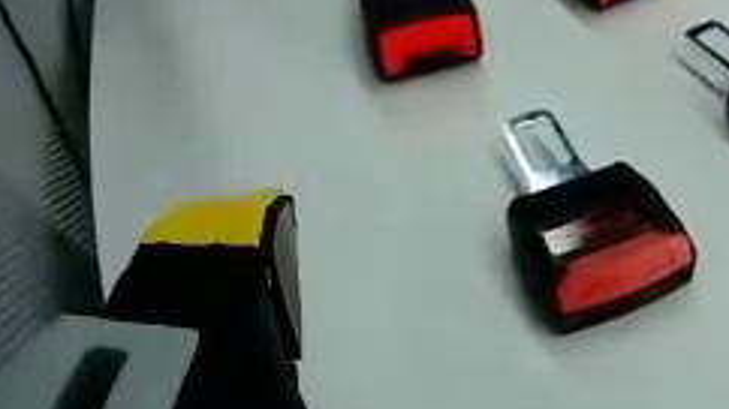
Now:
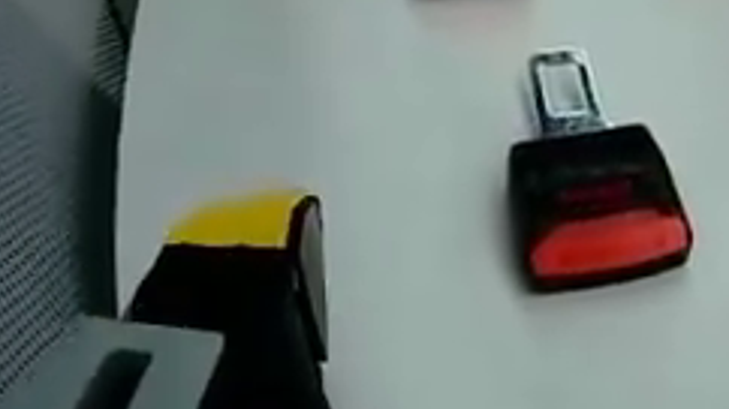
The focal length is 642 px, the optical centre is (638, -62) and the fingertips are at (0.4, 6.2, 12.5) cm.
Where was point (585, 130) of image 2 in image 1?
[573, 176]
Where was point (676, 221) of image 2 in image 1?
[680, 238]
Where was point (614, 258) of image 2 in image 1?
[631, 282]
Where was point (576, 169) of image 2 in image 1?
[576, 210]
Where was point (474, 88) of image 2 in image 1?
[453, 161]
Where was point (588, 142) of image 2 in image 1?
[580, 185]
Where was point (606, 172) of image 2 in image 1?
[606, 207]
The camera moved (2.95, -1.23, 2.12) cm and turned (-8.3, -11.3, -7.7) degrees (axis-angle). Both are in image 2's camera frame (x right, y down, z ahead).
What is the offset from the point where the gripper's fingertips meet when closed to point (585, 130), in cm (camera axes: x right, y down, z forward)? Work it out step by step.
In image 1: (573, 176)
Lens distortion: small
Corrected for the turn = (573, 176) rotated by (8.3, 11.3, 7.7) degrees = (676, 72)
Parallax in x = 676 - 585 = 91 px
Pixels from centre = 676 - 638 = 38 px
Depth = (focal length * move right - pixels from centre * move ahead) / parallax = (642 * 2.95 - 38 * 2.12) / 91 = (1893.9 - 80.56) / 91 = 1813.34 / 91 = 19.9 cm
Right of the camera: about -1.7 cm
Down from the camera: about 6.2 cm
Offset = (right, down, depth) - fingertips = (-1.7, 6.2, 19.9) - (0.4, 6.2, 12.5) = (-2.1, 0.0, 7.4) cm
Between the fingers? no
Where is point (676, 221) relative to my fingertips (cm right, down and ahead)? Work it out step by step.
In image 1: (680, 238)
Lens distortion: noticeable, but triangulation still works here
Corrected for the turn = (680, 238) rotated by (8.3, 11.3, 7.7) degrees = (770, 148)
Parallax in x = 770 - 676 = 94 px
Pixels from centre = 770 - 638 = 132 px
Depth = (focal length * move right - pixels from centre * move ahead) / parallax = (642 * 2.95 - 132 * 2.12) / 94 = (1893.9 - 279.84) / 94 = 1614.06 / 94 = 17.2 cm
Right of the camera: about 1.1 cm
Down from the camera: about 8.1 cm
Offset = (right, down, depth) - fingertips = (1.1, 8.1, 17.2) - (0.4, 6.2, 12.5) = (0.7, 1.9, 4.7) cm
Between the fingers? no
